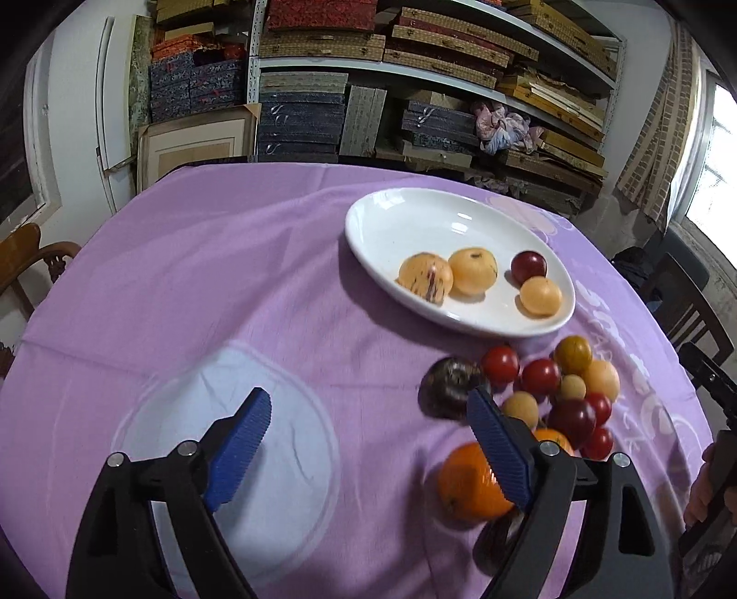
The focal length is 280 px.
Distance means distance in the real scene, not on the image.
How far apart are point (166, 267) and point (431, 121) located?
4.248ft

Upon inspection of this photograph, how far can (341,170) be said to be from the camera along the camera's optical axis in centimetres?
49.2

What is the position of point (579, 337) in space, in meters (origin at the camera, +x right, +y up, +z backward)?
(0.188, -0.020, -0.204)

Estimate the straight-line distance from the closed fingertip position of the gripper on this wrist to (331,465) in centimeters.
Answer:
5.8

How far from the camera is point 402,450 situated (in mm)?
156

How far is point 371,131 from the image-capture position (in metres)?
1.137

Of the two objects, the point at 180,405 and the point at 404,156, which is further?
the point at 404,156

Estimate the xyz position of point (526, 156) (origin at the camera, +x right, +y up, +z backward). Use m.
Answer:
(0.764, 0.770, -1.069)

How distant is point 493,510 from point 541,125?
1.701 metres

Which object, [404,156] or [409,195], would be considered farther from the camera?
[404,156]

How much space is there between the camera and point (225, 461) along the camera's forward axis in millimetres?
68

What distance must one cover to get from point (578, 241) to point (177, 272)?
0.693 meters

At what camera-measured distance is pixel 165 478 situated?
0.169 feet

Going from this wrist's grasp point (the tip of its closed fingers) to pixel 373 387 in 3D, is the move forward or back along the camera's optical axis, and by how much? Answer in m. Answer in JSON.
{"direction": "forward", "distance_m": 0.055}

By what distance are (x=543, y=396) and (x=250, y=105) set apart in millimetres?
1361

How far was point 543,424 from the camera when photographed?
0.166m

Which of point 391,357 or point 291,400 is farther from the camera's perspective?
point 391,357

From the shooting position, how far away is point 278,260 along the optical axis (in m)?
0.268

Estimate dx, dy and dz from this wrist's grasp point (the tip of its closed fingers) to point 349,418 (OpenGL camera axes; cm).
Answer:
(-1.3, -3.0, -3.8)

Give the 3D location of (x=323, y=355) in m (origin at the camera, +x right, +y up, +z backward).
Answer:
(-0.033, -0.029, -0.199)

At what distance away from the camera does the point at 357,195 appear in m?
0.378

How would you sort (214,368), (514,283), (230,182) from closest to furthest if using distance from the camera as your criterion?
(214,368) → (514,283) → (230,182)

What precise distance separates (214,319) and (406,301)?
0.155m

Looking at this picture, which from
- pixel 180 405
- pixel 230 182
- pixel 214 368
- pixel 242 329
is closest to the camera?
pixel 180 405

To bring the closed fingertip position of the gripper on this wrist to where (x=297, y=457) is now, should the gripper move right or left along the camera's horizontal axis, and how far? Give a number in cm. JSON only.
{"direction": "left", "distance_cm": 4.2}

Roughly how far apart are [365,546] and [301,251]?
10.22 inches

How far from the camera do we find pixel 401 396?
18.3 cm
